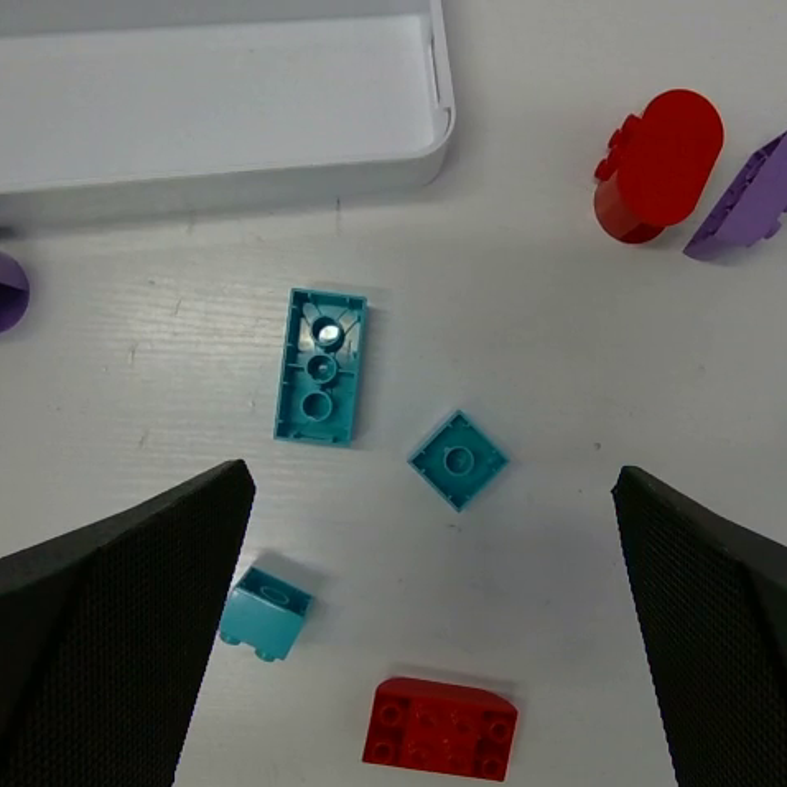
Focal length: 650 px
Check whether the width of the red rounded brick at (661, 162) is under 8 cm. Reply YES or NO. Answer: YES.
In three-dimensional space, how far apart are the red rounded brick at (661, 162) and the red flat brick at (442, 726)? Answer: Approximately 25.9 cm.
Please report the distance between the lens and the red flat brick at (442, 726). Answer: Approximately 27.5 cm.
